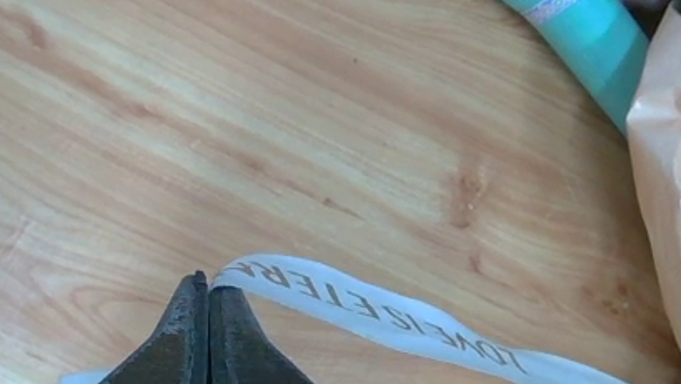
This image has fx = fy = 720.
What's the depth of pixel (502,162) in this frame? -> 36.1 cm.
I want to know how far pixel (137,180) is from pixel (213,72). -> 6.0 cm.
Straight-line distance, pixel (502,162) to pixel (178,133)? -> 15.5 cm.
